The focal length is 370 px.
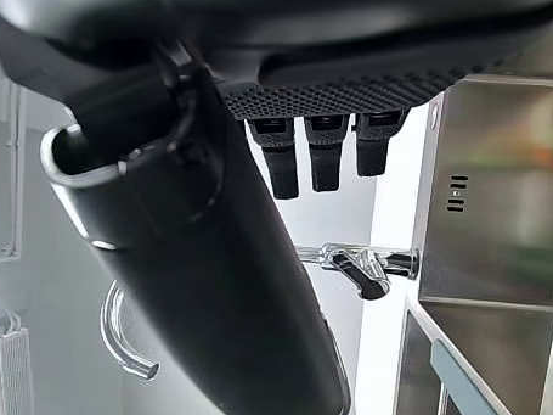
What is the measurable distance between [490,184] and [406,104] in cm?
41.1

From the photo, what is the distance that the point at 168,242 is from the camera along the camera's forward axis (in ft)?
0.215

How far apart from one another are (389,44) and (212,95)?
30 mm

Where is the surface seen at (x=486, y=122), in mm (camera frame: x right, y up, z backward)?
(247, 99, -434)

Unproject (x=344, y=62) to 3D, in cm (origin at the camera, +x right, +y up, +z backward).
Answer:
(1.1, 2.4, -6.4)

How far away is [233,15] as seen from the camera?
59 millimetres

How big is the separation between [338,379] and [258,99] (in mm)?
74

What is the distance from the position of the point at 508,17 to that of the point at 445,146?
1.386ft

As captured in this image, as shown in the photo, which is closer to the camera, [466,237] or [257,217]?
[257,217]

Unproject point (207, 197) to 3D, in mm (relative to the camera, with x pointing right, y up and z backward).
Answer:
(-12, 2, -64)

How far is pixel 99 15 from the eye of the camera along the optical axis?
54 mm

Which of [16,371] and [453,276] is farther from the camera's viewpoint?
[16,371]

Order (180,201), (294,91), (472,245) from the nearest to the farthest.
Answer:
(180,201) < (294,91) < (472,245)

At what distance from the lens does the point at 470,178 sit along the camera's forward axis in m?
0.439

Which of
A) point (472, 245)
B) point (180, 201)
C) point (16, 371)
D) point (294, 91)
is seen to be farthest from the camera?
point (16, 371)

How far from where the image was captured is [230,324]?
73 millimetres

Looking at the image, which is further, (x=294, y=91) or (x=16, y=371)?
(x=16, y=371)

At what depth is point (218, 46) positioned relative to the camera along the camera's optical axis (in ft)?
0.202

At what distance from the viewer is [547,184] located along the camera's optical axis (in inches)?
16.28

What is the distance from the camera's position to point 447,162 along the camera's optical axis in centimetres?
44.8

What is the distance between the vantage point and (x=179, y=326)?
2.87 inches

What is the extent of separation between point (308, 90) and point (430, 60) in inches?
1.09

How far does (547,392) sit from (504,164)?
320 millimetres
